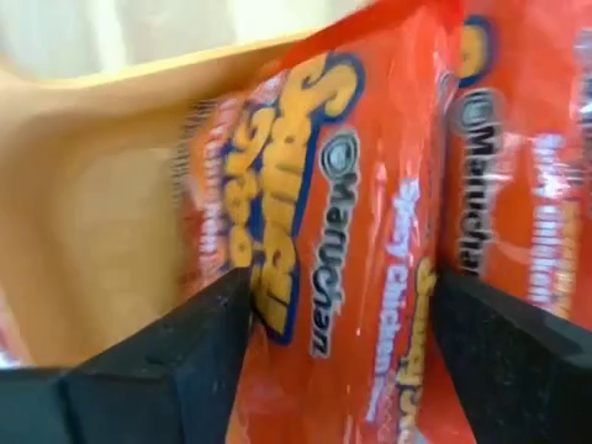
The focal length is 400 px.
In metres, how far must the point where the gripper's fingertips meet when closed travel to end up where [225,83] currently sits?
0.088

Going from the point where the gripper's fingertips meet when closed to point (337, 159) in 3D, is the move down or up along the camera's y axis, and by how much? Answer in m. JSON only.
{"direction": "up", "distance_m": 0.032}

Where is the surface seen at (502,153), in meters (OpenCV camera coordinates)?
(0.047, -0.015, 0.090)

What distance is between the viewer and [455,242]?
9.5cm

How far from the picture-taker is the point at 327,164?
0.088m

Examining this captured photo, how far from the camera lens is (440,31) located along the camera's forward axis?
8.2cm

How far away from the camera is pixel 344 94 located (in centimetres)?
8.8

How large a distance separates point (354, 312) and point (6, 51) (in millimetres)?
160

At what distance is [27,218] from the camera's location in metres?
0.137

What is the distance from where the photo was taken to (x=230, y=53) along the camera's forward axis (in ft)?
0.423

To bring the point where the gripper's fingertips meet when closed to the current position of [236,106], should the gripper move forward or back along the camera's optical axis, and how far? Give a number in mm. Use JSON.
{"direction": "forward", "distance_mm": 21}

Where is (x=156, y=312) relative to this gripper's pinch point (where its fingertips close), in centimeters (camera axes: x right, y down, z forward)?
(-6.8, 1.9, 5.6)

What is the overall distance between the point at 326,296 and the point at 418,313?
0.020 meters

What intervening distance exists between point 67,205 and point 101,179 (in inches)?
0.63

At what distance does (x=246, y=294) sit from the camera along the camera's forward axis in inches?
4.00

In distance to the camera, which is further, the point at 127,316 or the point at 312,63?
the point at 127,316

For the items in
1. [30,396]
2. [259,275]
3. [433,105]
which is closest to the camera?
[30,396]

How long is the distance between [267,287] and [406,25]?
0.067 m

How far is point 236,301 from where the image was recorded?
0.092 m

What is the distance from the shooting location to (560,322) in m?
0.071

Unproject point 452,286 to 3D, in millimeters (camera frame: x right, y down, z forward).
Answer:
(35, 14, 88)

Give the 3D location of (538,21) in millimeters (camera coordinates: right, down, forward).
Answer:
(55, -45, 89)

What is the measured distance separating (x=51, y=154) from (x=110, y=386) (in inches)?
4.98

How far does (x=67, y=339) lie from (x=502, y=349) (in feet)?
0.454

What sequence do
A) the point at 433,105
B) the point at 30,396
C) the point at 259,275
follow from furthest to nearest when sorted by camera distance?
the point at 259,275 > the point at 433,105 > the point at 30,396

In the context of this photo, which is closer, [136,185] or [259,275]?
[259,275]

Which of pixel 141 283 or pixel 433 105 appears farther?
pixel 141 283
